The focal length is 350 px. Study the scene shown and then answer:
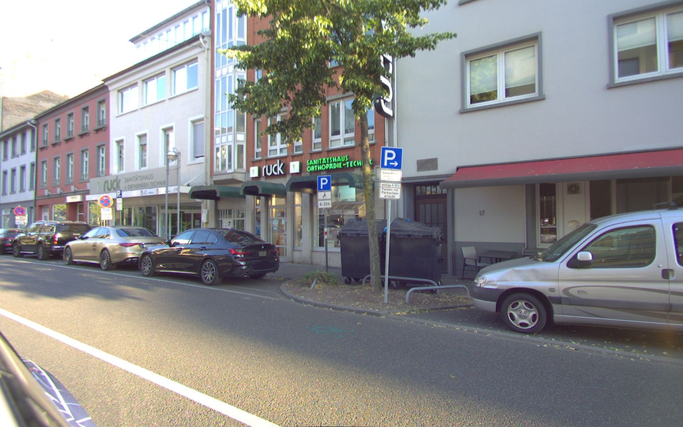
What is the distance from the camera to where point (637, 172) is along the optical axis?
21.0 ft

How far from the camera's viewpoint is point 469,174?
29.6ft

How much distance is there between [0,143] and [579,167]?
44.9 metres

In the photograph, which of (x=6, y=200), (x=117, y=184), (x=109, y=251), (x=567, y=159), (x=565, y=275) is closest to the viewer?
(x=565, y=275)

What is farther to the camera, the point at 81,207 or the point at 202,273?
the point at 81,207

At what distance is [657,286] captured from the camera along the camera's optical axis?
423cm

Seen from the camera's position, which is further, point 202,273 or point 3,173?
point 3,173

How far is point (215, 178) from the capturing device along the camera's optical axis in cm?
1523

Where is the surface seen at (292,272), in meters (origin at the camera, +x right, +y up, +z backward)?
(-1.40, -1.88, -11.44)

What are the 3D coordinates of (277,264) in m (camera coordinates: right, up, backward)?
(-1.55, -1.35, -9.39)

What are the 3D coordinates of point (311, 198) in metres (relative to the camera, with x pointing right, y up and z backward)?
(-0.89, 0.48, -12.93)

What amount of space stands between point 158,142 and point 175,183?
14.5 feet

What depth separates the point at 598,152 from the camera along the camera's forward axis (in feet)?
27.3

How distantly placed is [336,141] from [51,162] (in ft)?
83.4

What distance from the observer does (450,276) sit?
997 centimetres

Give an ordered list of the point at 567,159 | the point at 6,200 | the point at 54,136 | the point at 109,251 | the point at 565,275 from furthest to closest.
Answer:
the point at 6,200 > the point at 54,136 > the point at 109,251 > the point at 567,159 > the point at 565,275

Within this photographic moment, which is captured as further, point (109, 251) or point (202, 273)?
point (109, 251)

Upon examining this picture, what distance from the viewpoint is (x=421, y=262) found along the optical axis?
6571mm

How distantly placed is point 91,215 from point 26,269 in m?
12.0

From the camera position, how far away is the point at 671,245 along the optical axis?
13.9 ft

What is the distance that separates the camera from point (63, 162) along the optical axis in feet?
82.7

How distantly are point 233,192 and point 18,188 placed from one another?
2811 cm

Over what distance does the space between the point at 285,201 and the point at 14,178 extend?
3047 cm
